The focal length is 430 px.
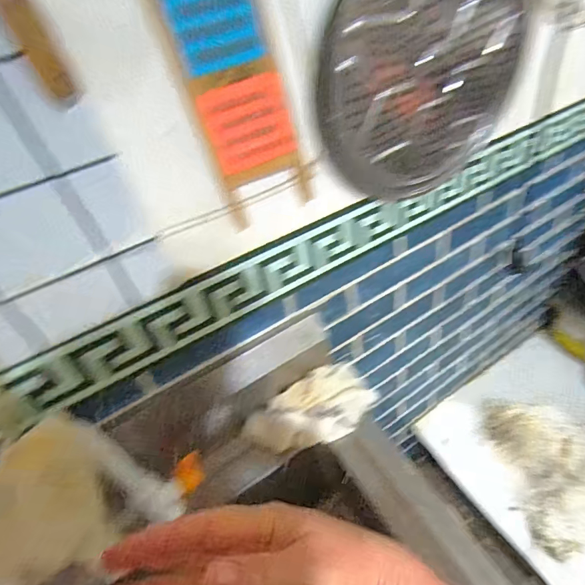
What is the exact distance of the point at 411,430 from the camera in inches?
47.17

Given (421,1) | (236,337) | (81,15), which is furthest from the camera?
(236,337)

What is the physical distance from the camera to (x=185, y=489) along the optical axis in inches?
25.86

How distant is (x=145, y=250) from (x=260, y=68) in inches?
9.20

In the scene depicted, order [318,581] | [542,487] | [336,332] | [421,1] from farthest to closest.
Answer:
[542,487], [336,332], [421,1], [318,581]

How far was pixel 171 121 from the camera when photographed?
44.2 centimetres

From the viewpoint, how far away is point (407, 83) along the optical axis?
1.694 ft

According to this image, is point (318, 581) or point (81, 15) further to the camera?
point (81, 15)

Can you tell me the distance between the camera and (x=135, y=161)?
0.45 m

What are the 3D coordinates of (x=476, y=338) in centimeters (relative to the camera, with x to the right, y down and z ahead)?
(50.9, 12.3, 113.5)

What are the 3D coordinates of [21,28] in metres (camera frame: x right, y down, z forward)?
(-0.202, -0.204, 0.350)

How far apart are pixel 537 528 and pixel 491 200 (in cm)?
80.7

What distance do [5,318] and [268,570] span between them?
1.206 feet

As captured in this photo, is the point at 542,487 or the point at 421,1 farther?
the point at 542,487

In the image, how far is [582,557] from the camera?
0.96 metres

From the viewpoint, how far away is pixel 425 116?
0.56 meters

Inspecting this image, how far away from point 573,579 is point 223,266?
1.06m

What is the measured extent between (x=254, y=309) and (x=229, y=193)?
0.668 feet

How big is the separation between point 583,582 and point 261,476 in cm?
82.5

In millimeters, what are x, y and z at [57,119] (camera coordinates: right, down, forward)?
(-199, -153, 402)

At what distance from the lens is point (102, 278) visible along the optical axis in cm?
51.5

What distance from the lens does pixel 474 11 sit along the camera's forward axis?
498 millimetres

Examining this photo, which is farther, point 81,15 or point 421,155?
point 421,155
